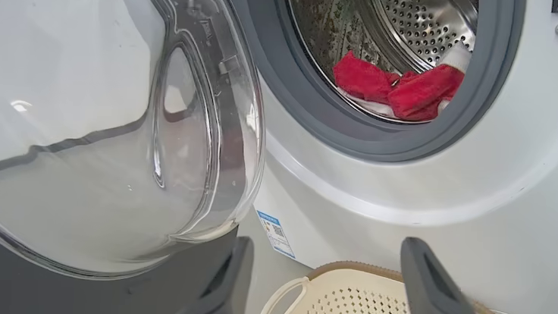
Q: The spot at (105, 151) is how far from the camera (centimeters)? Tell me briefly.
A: The z-distance from the camera to the spot at (105, 151) is 26 cm.
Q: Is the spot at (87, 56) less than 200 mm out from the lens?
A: No.
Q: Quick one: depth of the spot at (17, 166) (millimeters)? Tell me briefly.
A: Relative to the camera, the spot at (17, 166) sits at a depth of 226 mm.
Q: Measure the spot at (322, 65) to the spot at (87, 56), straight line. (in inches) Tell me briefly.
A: distance from the spot at (322, 65) to the spot at (87, 56) is roughly 14 in
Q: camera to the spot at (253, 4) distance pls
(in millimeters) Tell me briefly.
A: Relative to the camera, the spot at (253, 4) sits at a depth of 475 mm.
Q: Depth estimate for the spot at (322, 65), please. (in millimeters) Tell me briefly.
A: From the lens, the spot at (322, 65) is about 544 mm away.
